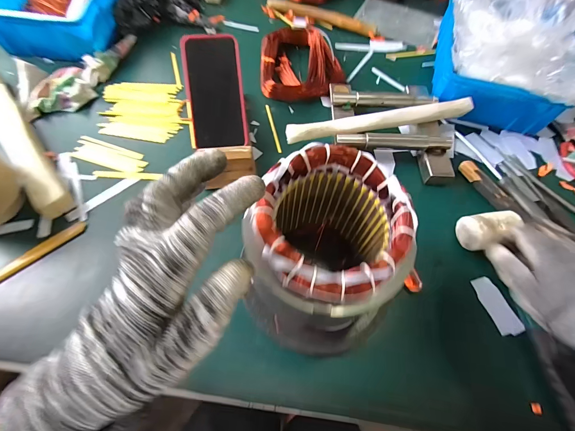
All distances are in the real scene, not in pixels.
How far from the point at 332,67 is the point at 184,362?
553 millimetres

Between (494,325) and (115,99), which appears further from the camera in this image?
(115,99)

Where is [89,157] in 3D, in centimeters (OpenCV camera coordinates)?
(-31.7, -9.2, 47.1)

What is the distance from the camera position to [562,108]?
17.64 inches

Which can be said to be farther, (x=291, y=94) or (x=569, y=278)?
(x=291, y=94)

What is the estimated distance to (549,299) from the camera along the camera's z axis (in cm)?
24.6

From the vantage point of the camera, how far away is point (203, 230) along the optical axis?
15.7cm

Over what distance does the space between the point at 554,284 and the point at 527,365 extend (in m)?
0.168

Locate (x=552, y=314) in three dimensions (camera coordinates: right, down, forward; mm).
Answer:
(218, 81, 242)

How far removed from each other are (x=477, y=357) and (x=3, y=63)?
0.987 metres

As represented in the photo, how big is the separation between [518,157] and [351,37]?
409mm

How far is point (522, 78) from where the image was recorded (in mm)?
435

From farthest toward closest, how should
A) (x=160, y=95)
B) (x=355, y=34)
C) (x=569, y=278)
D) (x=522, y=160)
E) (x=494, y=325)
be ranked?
(x=355, y=34), (x=160, y=95), (x=522, y=160), (x=494, y=325), (x=569, y=278)

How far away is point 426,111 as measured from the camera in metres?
0.476

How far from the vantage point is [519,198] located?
0.438 metres

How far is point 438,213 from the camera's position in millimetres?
437

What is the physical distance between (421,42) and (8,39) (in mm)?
810

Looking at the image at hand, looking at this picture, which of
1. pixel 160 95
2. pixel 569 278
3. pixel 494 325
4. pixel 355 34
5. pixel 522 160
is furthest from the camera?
pixel 355 34

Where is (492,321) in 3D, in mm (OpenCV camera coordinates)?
(259, 134, 372)

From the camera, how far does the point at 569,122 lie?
1.655ft

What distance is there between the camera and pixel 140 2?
590 mm

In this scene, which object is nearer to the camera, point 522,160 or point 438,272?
point 438,272
